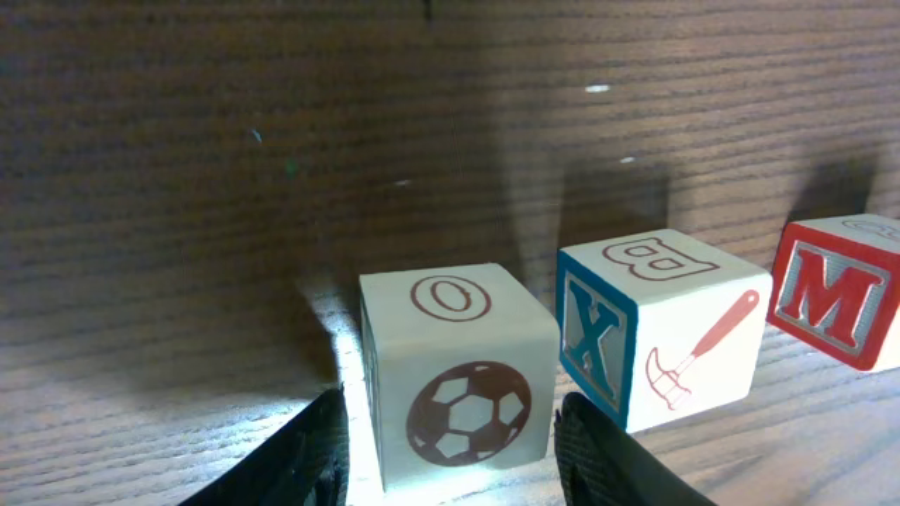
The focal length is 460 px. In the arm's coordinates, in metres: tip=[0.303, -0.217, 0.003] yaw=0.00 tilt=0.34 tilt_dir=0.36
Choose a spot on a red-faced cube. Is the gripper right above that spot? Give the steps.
Red-faced cube: at (836, 297)
Going straight down, the gripper lands at: (448, 415)
Offset right in the image: about 0.098 m
Offset up in the image: about 0.017 m
Image right, in the arm's axes = (cos(yaw), sin(yaw)) = (cos(0.00), sin(0.00)) = (1.000, 0.000)
Image up, in the arm's axes = (-sin(yaw), cos(yaw)) = (0.000, 1.000)
Move = offset right * image right + offset up * image up = 0.098 * (1.000, 0.000) + 0.017 * (0.000, 1.000) = (0.098, 0.017) m
Target = tip + move = (0.303, -0.217) + (0.098, 0.017) = (0.401, -0.200) m
Length of the move = sqrt(0.098^2 + 0.017^2) = 0.099 m
Lined up (within 0.02 m)? 0.099 >= 0.02, so no
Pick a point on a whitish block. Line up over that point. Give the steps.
Whitish block: at (661, 300)
Going straight down, the gripper lands at: (448, 415)
Offset right in the image: about 0.033 m
Offset up in the image: about 0.029 m
Image right, in the arm's axes = (cos(yaw), sin(yaw)) = (cos(0.00), sin(0.00)) = (1.000, 0.000)
Image up, in the arm's axes = (-sin(yaw), cos(yaw)) = (0.000, 1.000)
Move = offset right * image right + offset up * image up = 0.033 * (1.000, 0.000) + 0.029 * (0.000, 1.000) = (0.033, 0.029) m
Target = tip + move = (0.303, -0.217) + (0.033, 0.029) = (0.336, -0.188) m
Length of the move = sqrt(0.033^2 + 0.029^2) = 0.044 m
Lined up before moving (within 0.02 m)? 0.044 >= 0.02, so no
